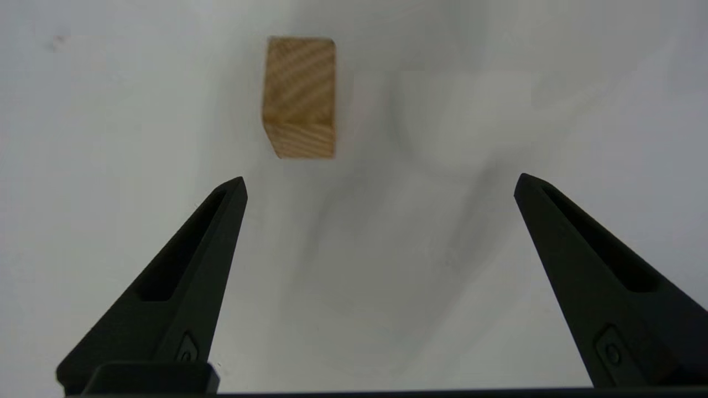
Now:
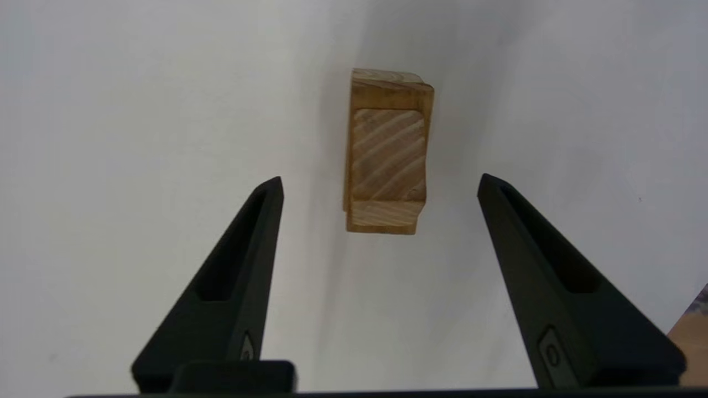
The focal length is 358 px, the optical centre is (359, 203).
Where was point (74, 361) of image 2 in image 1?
[97, 68]
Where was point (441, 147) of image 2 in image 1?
out of view
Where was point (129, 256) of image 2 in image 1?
out of view
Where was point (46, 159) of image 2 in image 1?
out of view
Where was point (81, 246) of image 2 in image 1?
out of view
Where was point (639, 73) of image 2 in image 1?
out of view
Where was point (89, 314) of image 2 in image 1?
out of view
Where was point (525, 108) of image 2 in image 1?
out of view
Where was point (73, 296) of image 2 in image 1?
out of view
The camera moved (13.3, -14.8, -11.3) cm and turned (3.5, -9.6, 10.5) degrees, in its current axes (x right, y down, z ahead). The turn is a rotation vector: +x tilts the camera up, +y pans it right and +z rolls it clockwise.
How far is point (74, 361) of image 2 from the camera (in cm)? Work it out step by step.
Same point in image 1: (97, 68)
Lens distortion: small
Without the rotation = (97, 68) rotated by (-3.5, 9.6, -10.5) degrees = (167, 143)
Shift in y = 143 − 361 = -218 px
Pixels from centre = 143 − 203 = -60 px
Depth = (focal length × move down − pixels from centre × move ahead) / shift = (358 × (-14.8) − (-60) × (-11.3)) / (-218) = (-5298.4 − 678) / (-218) = -5976.4 / (-218) = 27.4 cm
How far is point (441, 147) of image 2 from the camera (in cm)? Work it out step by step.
Same point in image 1: out of view, so can't triangulate
Estimated depth ≈ 17.9 cm
